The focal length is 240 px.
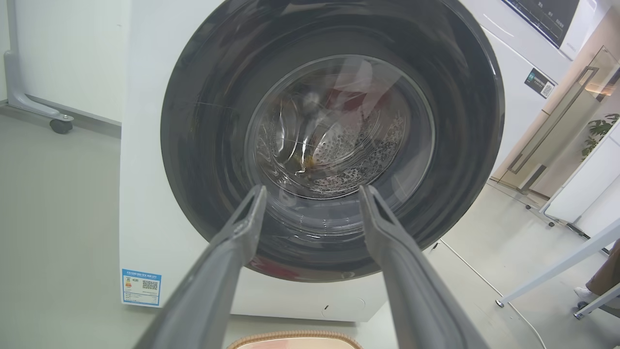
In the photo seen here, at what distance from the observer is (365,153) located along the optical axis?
41.4 cm

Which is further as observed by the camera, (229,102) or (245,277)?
(245,277)

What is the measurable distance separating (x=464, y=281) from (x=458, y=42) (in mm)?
1107

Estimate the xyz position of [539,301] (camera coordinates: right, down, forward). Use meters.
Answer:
(1.125, 0.646, 1.093)

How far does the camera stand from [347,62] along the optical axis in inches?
11.72

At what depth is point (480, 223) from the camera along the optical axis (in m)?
1.662

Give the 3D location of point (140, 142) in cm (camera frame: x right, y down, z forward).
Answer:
(-21.9, -3.5, 30.3)

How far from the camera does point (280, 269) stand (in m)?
0.406

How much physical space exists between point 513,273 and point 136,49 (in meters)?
1.758

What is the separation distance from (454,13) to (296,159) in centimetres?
27.9

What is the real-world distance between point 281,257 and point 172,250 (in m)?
0.183

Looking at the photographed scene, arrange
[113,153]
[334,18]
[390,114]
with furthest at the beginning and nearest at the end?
[113,153] → [390,114] → [334,18]

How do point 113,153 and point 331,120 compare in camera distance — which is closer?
point 331,120

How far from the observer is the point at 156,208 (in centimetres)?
34.9

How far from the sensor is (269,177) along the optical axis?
15.31 inches

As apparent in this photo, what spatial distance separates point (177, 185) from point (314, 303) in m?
0.409

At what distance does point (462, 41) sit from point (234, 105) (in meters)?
0.279

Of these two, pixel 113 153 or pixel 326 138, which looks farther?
pixel 113 153

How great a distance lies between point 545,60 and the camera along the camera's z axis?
1.081ft

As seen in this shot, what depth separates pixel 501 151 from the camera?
384 mm

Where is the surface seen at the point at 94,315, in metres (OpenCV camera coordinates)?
(-0.423, 0.289, 0.442)

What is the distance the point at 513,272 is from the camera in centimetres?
124.7

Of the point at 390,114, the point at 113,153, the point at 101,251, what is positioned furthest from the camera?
the point at 113,153
